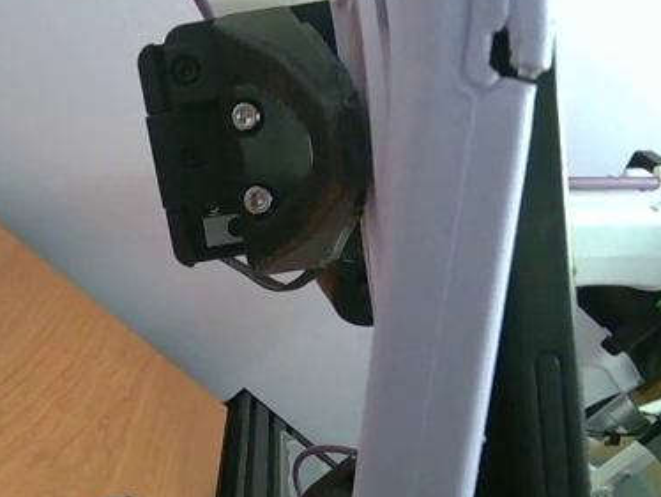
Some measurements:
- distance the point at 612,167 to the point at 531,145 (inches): 29.7
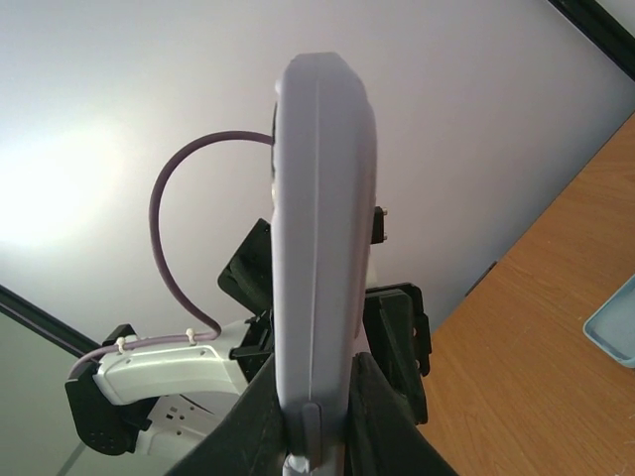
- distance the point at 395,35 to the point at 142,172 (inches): 19.7
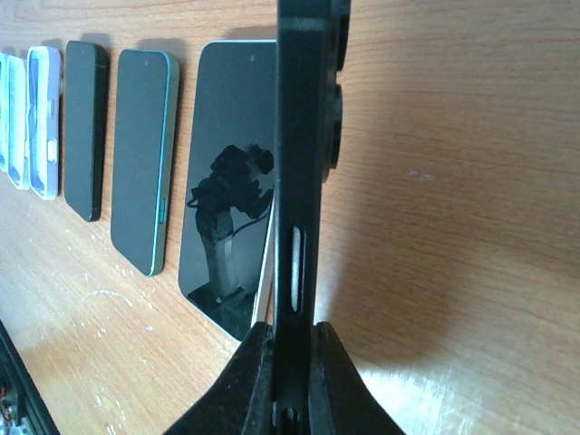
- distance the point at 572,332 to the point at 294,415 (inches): 3.3
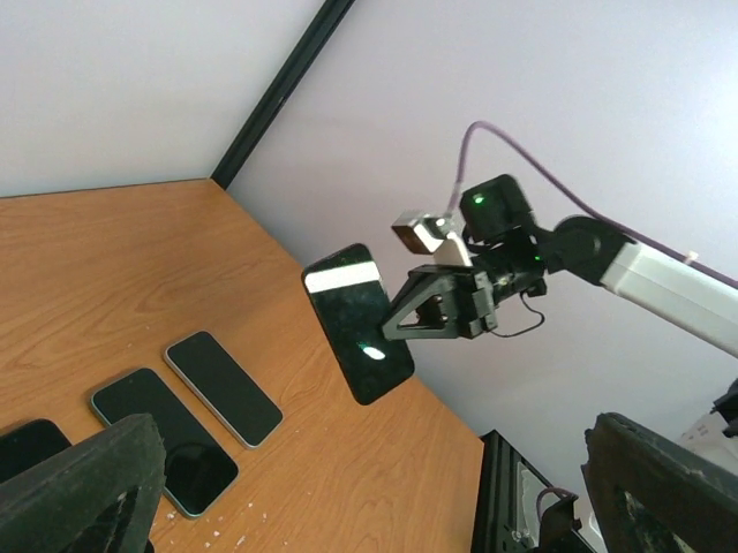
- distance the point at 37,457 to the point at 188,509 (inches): 4.9
